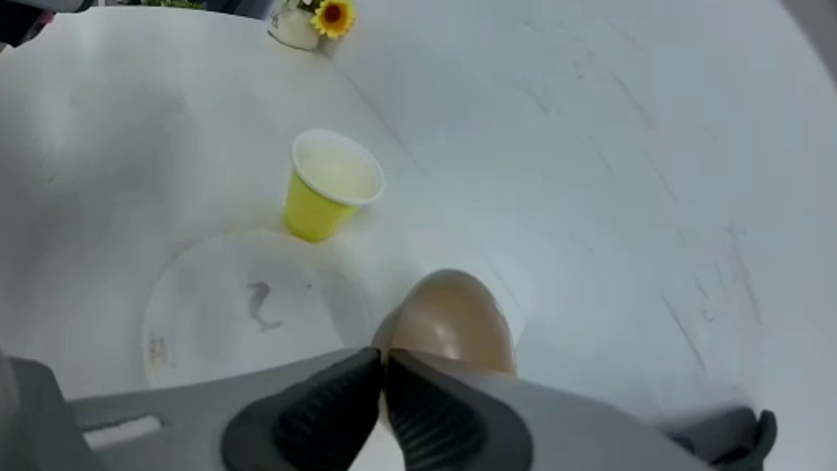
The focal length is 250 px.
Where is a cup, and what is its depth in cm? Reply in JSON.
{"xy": [338, 176], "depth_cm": 20.0}
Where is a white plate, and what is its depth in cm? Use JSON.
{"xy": [246, 302], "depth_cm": 15.4}
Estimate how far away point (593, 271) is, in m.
0.261
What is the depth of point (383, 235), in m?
0.269
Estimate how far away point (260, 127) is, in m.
0.259
